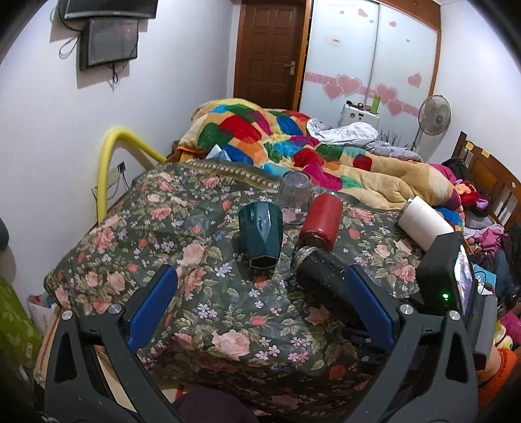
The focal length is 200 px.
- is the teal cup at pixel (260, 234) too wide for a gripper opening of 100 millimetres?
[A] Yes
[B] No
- B
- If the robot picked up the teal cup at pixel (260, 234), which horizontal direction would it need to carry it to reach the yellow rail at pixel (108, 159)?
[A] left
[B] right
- A
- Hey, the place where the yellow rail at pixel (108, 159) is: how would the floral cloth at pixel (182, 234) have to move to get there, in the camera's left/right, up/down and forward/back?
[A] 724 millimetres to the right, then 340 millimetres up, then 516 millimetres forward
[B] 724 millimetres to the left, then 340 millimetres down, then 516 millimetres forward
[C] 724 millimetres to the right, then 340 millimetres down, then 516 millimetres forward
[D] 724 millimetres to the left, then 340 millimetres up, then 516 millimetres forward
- D
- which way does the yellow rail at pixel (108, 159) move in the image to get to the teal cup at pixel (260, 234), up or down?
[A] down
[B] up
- A
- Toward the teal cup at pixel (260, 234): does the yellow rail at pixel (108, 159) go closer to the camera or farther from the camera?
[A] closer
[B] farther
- A
